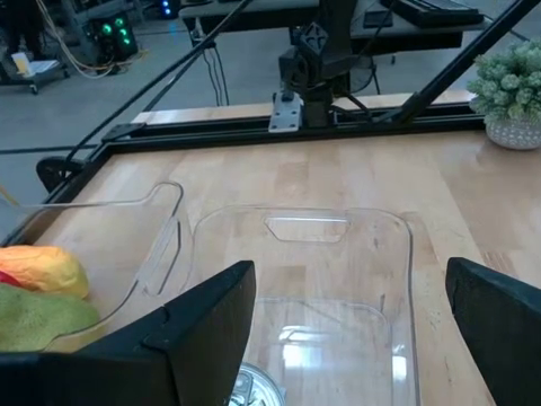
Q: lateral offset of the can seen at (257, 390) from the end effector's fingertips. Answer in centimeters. 5.5 cm to the left, approximately.
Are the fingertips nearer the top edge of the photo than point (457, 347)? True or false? True.
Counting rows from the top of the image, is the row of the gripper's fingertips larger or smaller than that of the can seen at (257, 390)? The row number is smaller for the gripper's fingertips.
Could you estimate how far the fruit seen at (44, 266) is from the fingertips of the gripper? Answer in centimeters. About 34.1 cm from the fruit seen at (44, 266).
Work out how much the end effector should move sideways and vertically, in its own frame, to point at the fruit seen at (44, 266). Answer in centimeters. Go 25.9 cm to the left and 10.8 cm down.
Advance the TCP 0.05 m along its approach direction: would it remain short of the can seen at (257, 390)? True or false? True
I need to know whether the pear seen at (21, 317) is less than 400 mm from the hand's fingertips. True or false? True
